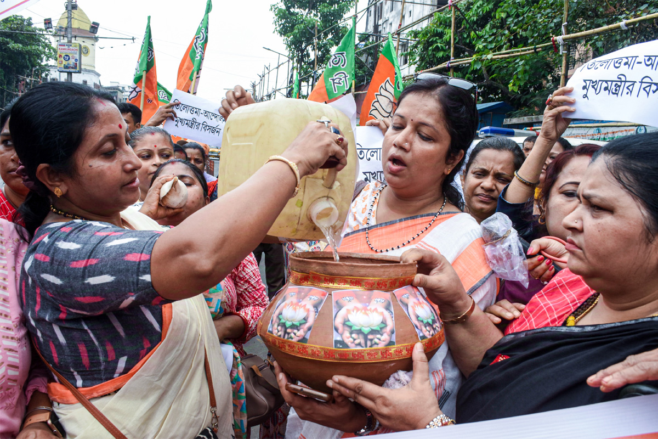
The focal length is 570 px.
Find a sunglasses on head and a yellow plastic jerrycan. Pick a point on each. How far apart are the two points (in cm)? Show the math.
Sunglasses on head: at (450, 82), depth: about 116.1 cm
Yellow plastic jerrycan: at (273, 139), depth: about 92.3 cm
Difference across the image: about 37.1 cm
Depth difference = 116.1 - 92.3 = 23.8 cm
Total distance = sqrt(difference across the image^2 + depth difference^2) = sqrt(37.1^2 + 23.8^2) = 44.1 cm
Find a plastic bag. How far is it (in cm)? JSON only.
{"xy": [504, 248], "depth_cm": 103.0}
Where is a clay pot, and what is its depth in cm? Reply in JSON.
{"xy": [349, 319], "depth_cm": 82.8}
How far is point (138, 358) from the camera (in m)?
0.896
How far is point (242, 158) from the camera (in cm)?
95.7
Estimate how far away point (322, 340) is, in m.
0.823
